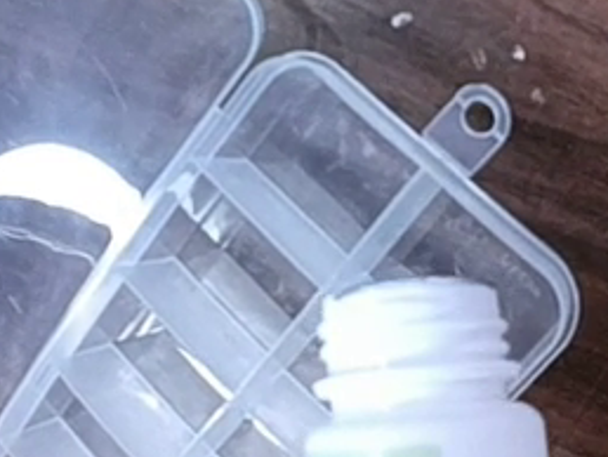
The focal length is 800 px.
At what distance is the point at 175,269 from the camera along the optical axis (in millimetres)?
156

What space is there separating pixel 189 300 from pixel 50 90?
55mm

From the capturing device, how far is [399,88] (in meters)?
0.14

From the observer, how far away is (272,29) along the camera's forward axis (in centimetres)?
14.5

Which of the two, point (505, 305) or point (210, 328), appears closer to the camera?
point (505, 305)

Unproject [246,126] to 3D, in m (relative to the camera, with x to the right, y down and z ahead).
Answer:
(-0.010, -0.018, 0.138)

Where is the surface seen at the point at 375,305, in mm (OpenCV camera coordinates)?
(8, 9, 90)

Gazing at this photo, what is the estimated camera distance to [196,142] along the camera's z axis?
13.9 centimetres

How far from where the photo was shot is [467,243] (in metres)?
0.13

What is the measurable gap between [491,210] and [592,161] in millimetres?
23

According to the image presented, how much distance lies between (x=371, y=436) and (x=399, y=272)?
5.6 centimetres

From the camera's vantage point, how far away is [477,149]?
11.7 centimetres

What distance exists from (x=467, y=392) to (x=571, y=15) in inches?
2.76

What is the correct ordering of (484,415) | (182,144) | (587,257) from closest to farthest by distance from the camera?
(484,415) → (587,257) → (182,144)

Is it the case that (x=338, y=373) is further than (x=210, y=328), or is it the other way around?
(x=210, y=328)

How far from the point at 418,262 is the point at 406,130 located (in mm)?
25

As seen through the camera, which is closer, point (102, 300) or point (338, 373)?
point (338, 373)

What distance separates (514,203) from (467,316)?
0.05 meters

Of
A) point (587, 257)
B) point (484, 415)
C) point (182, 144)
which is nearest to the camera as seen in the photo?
point (484, 415)

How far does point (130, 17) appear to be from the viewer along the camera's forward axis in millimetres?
157

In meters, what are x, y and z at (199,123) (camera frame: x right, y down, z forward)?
(-0.020, -0.020, 0.152)

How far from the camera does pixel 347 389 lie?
90mm

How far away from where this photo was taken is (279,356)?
146mm
